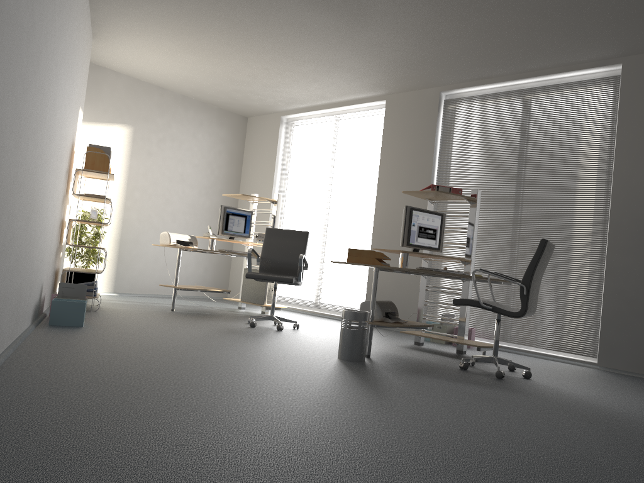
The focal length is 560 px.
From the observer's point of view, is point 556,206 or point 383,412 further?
point 556,206

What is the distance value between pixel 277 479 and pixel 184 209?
701cm

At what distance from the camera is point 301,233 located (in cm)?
609

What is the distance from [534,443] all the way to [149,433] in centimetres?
162

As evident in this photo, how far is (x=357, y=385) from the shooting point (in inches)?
129

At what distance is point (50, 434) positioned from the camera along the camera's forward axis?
6.23 ft

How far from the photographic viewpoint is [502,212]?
6.09 metres

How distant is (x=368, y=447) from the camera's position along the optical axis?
213 centimetres

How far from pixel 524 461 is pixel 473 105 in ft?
16.5

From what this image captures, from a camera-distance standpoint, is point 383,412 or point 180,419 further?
point 383,412

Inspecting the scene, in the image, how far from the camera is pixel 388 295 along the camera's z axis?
6907mm

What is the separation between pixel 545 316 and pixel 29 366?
185 inches

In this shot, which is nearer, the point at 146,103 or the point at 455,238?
the point at 455,238

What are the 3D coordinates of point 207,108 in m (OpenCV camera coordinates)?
(-1.76, -2.05, 8.58)

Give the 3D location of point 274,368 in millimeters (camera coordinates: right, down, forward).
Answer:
(-300, 803, 3518)

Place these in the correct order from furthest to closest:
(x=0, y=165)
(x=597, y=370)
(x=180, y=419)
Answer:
(x=597, y=370) > (x=0, y=165) > (x=180, y=419)

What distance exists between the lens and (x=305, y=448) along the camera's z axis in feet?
6.72

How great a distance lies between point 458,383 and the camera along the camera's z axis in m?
3.68

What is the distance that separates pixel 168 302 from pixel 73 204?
68.5 inches

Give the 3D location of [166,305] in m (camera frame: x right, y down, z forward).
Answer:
(-1.92, 0.79, 6.92)

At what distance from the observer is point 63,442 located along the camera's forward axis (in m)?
1.84

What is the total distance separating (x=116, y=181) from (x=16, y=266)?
4648 millimetres

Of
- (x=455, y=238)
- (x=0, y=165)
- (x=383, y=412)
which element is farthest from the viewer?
(x=455, y=238)
